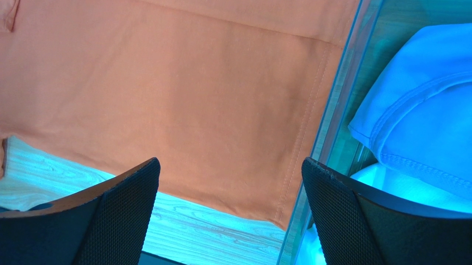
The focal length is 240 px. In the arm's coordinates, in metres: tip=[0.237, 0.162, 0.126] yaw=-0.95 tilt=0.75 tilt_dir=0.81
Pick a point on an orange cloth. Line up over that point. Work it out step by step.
Orange cloth: pixel (187, 82)
Going straight down, the gripper lands at: (251, 132)
Offset right in the picture: about -0.072 m
Offset up in the picture: about 0.056 m
Picture right, in the arm's axes = (cos(yaw), sin(yaw)) = (cos(-0.95), sin(-0.95)) = (0.582, -0.813)
Picture up, in the arm's axes = (-sin(yaw), cos(yaw)) = (0.813, 0.582)
Move = offset right * picture right + offset up * picture up = -0.072 * (0.582, -0.813) + 0.056 * (0.813, 0.582) = (0.004, 0.091) m
Goal = tip + move = (0.237, 0.162) + (0.004, 0.091) = (0.241, 0.253) m
Length of the move = sqrt(0.004^2 + 0.091^2) = 0.091 m
Lined up before moving (within 0.02 m)? 0.091 >= 0.02, so no
